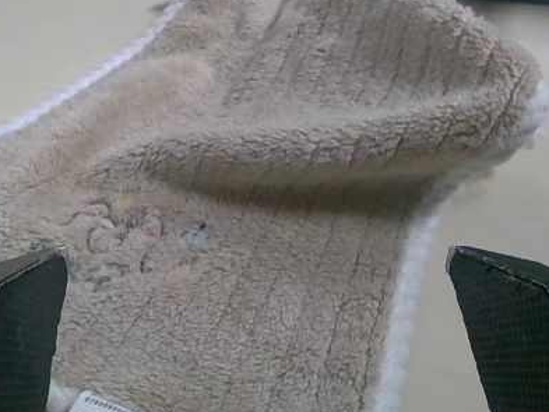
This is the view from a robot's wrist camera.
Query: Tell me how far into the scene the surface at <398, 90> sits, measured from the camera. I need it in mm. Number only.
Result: 228
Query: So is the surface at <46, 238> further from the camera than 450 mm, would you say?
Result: Nope.
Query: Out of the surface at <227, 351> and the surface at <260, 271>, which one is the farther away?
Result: surface at <260, 271>
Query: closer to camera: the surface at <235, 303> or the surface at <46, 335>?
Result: surface at <46, 335>
